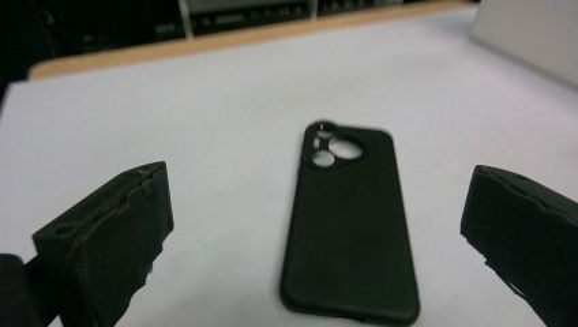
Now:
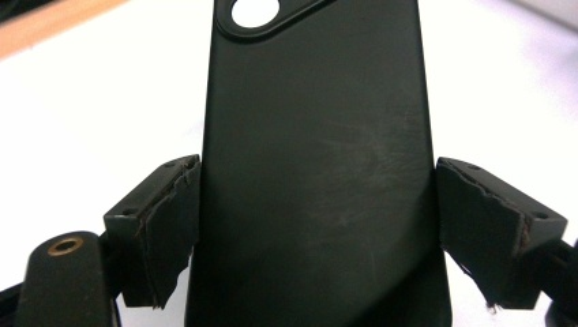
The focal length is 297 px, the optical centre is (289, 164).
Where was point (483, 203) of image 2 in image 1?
on the gripper
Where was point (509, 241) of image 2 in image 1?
on the gripper
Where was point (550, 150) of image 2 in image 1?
out of view
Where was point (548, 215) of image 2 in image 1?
on the gripper
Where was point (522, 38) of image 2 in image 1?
out of view
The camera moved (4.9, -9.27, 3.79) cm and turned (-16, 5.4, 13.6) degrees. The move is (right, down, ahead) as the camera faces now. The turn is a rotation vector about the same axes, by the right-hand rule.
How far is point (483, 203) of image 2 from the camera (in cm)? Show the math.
Same point in image 1: it moves with the camera, so can't triangulate
Estimated depth ≈ 7.4 cm
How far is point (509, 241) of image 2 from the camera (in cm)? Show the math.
Same point in image 1: it moves with the camera, so can't triangulate
Estimated depth ≈ 6.6 cm
